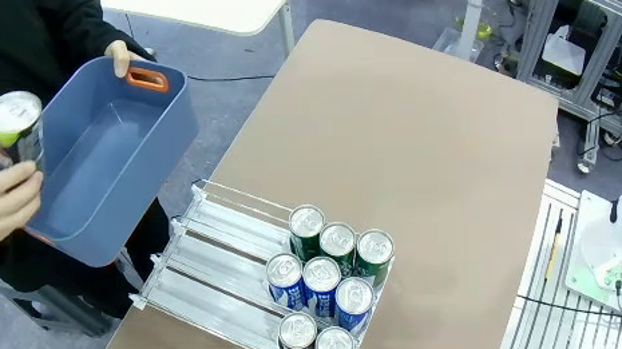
To push the blue bin at (118, 135) aside, should the gripper travel along the left or right part of the frame?
left
Should the camera swing left or right to carry the blue bin at (118, 135) away from the centre of the view?
right
